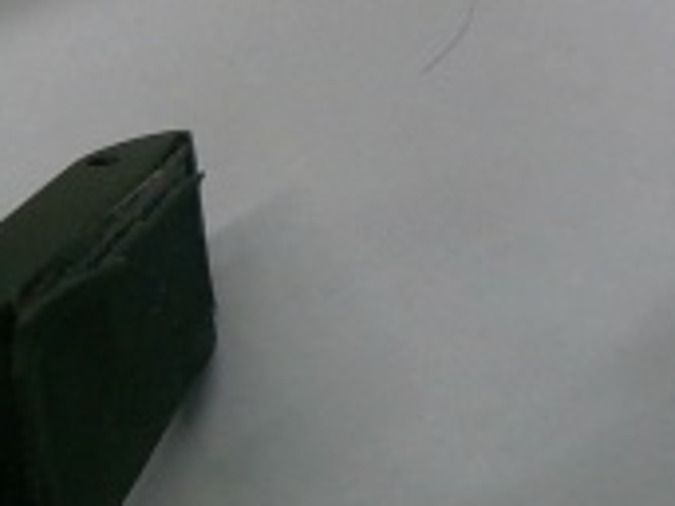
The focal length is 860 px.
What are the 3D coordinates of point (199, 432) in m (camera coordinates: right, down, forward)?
(-0.015, 0.020, 0.103)

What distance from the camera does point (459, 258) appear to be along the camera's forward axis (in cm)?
10.5

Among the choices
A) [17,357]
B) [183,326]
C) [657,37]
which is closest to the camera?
[17,357]

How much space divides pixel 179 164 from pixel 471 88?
0.141ft

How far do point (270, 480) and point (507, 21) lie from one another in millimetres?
67

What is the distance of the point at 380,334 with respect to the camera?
103 millimetres

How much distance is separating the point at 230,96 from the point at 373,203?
0.03m

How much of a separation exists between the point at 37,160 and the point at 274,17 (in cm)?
3.6

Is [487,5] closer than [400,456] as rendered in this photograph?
No

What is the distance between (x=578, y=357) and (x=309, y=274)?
3.4 centimetres

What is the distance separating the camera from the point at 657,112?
10.8 cm

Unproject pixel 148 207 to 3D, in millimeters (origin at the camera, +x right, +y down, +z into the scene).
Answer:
(-17, -4, 85)

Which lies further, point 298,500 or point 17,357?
point 298,500

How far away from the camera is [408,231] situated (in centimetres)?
10.8

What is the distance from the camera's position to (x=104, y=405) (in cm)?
7.7

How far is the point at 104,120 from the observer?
4.39 inches

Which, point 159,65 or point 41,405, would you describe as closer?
point 41,405

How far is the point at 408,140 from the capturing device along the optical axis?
0.368 ft

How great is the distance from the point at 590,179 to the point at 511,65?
0.066ft

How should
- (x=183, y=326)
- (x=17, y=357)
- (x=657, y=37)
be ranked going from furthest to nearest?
(x=657, y=37) > (x=183, y=326) > (x=17, y=357)

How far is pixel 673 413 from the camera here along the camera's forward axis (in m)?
0.09

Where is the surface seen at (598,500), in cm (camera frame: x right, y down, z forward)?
(2.9, 2.7, 9.3)

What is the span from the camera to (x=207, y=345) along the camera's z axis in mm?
105
